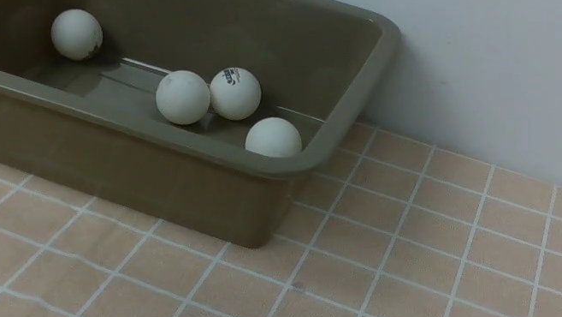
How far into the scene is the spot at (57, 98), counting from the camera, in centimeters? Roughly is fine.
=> About 44 centimeters from the camera.
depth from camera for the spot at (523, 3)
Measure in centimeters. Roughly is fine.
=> It's about 54 centimeters away.
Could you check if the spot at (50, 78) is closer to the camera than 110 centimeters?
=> Yes
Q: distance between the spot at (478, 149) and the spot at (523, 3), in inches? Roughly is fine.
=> Roughly 5 inches.
